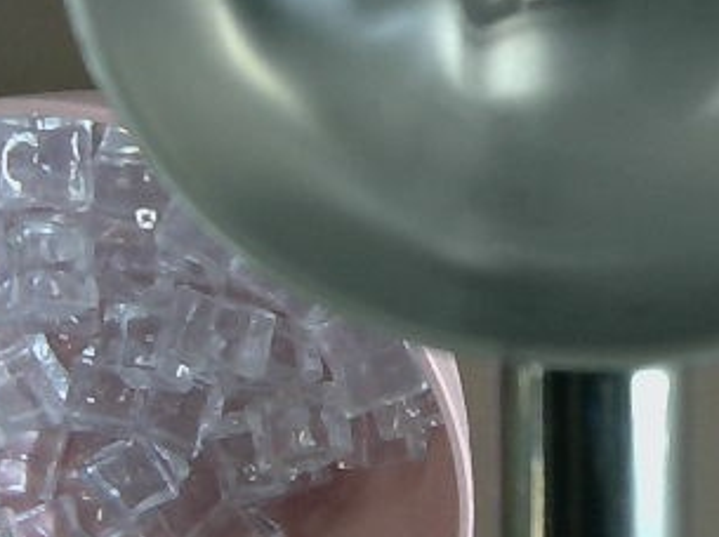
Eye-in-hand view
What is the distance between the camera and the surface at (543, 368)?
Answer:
Approx. 10.3cm
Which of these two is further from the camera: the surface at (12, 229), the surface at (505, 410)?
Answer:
The surface at (12, 229)
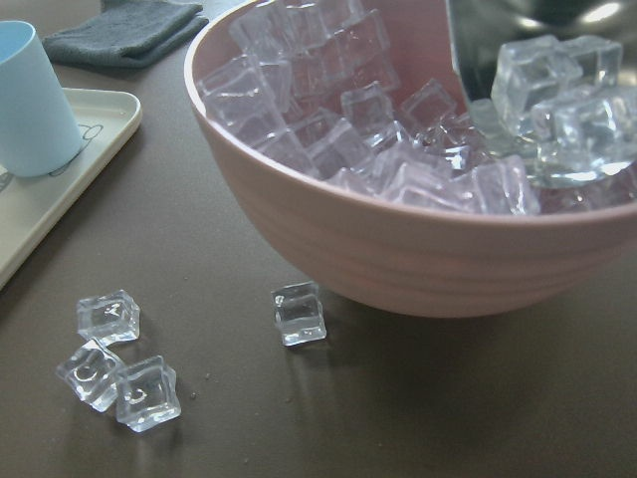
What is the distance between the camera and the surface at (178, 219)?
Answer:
Approx. 28.5cm
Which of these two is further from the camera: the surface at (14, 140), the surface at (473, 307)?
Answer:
The surface at (14, 140)
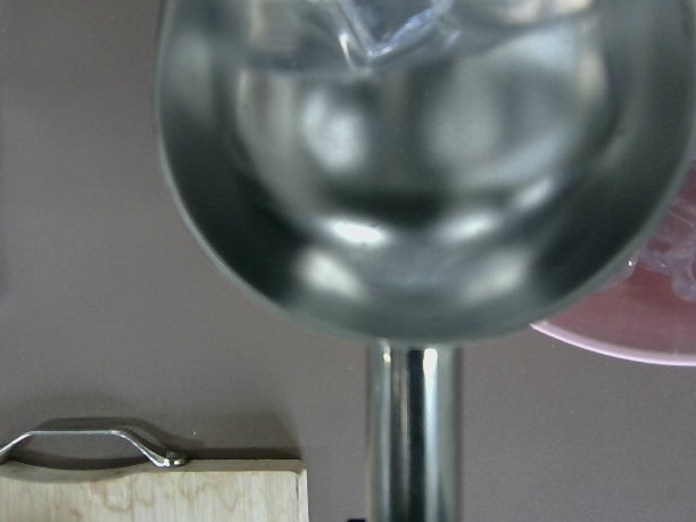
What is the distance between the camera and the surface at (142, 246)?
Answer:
Approx. 27.6cm
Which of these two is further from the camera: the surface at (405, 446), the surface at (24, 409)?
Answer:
The surface at (24, 409)
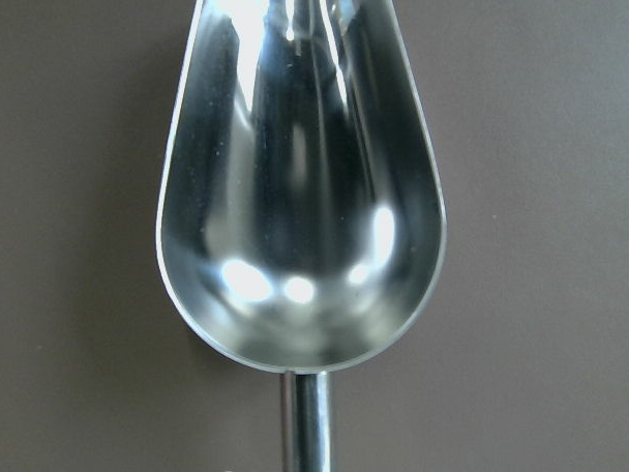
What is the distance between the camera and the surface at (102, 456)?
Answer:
Approx. 21.1cm
